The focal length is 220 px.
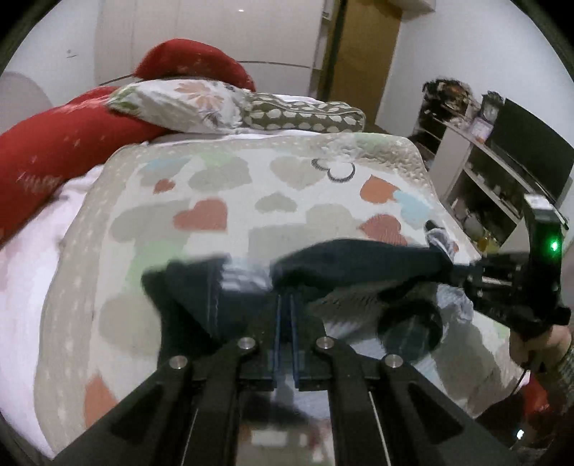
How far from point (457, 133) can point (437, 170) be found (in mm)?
374

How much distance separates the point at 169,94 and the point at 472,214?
183.2 centimetres

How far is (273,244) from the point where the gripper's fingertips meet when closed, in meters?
0.173

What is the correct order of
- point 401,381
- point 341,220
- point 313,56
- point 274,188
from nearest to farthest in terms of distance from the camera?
point 401,381 < point 341,220 < point 274,188 < point 313,56

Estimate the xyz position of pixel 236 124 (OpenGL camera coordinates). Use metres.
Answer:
(-0.152, 0.368, -0.615)

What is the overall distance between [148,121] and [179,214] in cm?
40.5

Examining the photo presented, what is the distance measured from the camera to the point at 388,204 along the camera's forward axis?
401mm

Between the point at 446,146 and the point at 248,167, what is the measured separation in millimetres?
1650

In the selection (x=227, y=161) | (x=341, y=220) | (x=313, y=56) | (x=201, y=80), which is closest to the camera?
(x=341, y=220)

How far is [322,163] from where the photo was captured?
1.572 ft

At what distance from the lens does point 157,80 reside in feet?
1.475

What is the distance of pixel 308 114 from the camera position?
0.619m

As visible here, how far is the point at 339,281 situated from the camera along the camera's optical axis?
130 mm

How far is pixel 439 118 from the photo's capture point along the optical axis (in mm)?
1439

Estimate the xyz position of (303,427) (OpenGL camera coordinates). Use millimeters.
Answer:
(17, -172, -149)

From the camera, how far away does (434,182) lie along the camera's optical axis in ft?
4.737

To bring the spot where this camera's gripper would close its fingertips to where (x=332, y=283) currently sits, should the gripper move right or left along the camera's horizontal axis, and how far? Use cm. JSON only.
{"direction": "right", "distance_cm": 2.9}

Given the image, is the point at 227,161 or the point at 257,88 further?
the point at 257,88

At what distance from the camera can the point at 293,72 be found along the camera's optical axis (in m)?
1.621

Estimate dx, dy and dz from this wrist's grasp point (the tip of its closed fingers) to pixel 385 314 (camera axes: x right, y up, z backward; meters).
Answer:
(0.104, -0.042, -0.073)

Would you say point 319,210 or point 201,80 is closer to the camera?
point 319,210

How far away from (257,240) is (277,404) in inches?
8.20

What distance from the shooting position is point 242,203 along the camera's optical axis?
0.358 meters

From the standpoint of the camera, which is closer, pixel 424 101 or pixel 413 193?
pixel 413 193

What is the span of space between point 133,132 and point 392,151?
0.715 meters

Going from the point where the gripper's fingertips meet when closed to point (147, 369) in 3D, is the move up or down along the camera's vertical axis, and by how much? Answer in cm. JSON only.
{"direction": "down", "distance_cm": 9.5}

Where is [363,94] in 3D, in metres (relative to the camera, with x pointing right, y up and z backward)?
(1.051, 1.962, -2.344)
